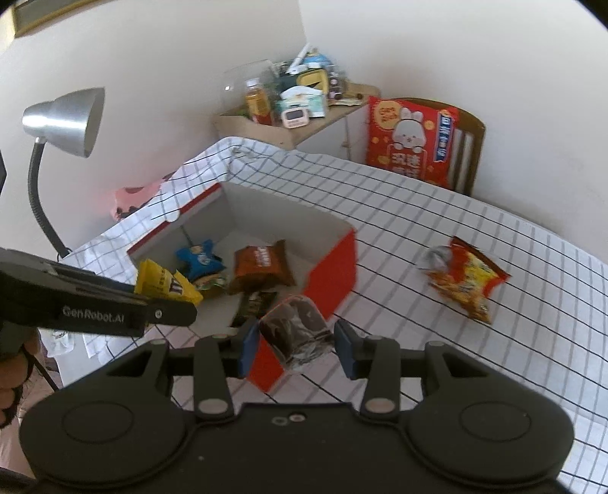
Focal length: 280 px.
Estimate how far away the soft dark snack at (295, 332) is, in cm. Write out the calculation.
Real size ~ 2.9 cm
Endpoints: (272, 348), (322, 315)
Apparent size = sqrt((322 - 272)**2 + (348 - 315)**2) = 60 px
Distance = focal length * real size / apparent size = 280 * 2.9 / 60 = 13.5 cm
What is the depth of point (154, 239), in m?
0.414
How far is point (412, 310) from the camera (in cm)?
36.2
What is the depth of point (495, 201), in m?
0.990
